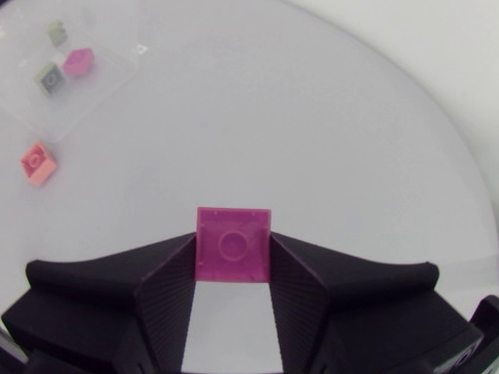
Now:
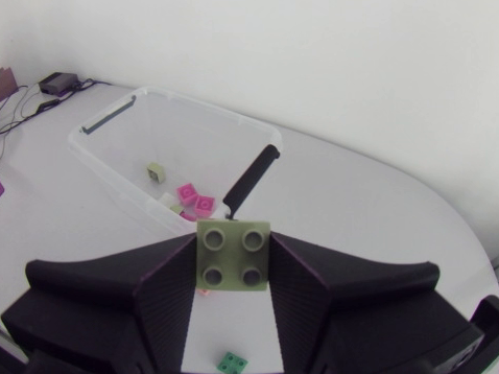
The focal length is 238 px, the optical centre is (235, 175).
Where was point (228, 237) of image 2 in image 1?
moved
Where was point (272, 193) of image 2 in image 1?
[189, 48]
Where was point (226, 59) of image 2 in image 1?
out of view
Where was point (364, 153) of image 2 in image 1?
[361, 37]
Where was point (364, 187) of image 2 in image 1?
[350, 72]
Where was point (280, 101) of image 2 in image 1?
out of view
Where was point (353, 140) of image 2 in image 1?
[345, 15]
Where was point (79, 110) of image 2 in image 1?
out of view
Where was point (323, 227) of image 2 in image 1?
[255, 104]
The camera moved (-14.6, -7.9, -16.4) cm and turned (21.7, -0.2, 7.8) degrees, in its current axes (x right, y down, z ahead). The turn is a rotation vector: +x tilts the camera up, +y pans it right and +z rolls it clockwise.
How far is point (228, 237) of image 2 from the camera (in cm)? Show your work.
Match in image 1: it moved, so can't triangulate
Depth by eye ≈ 9.8 cm
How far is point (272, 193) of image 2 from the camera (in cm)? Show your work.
Match in image 1: (189, 48)
Lens distortion: too large to triangulate
Depth by eye ≈ 47.0 cm
